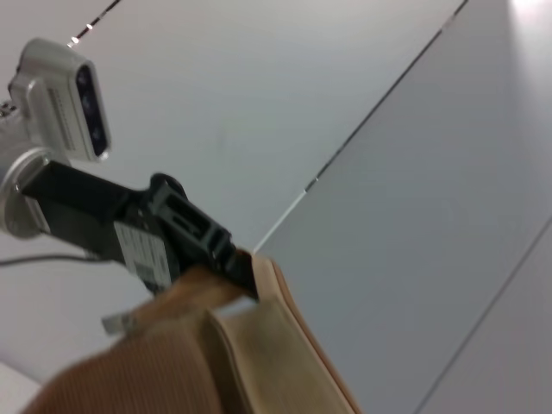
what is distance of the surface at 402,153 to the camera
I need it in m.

Roughly 0.745 m

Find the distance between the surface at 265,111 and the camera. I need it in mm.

Roughly 767 mm

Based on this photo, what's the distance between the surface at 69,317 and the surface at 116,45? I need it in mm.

Roughly 344 mm

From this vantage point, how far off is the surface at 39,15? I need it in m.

Roughly 0.629 m

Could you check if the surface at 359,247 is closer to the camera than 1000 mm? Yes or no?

Yes

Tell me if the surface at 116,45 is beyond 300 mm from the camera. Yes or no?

Yes

